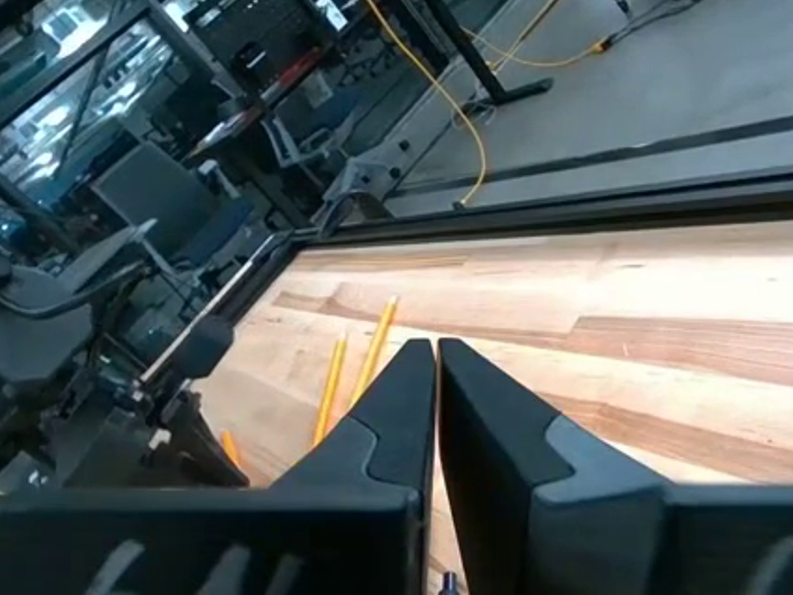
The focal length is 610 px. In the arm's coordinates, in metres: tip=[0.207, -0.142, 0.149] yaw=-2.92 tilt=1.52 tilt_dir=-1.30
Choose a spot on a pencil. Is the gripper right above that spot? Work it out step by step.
Pencil: at (342, 342)
Where the gripper would land: below the picture
Offset right in the picture ≈ -0.172 m
Offset up in the picture ≈ 0.356 m
Picture right, in the arm's axes = (cos(yaw), sin(yaw)) = (cos(-2.92), sin(-2.92)) = (-0.976, -0.220)
Picture up, in the arm's axes = (-sin(yaw), cos(yaw)) = (0.220, -0.976)
Move = offset right * picture right + offset up * picture up = -0.172 * (-0.976, -0.220) + 0.356 * (0.220, -0.976) = (0.246, -0.310) m
Target = tip + move = (0.207, -0.142) + (0.246, -0.310) = (0.453, -0.452) m
Length of the move = sqrt(0.246^2 + (-0.310)^2) = 0.396 m
Lined up (within 0.02 m)? 0.396 >= 0.02, so no
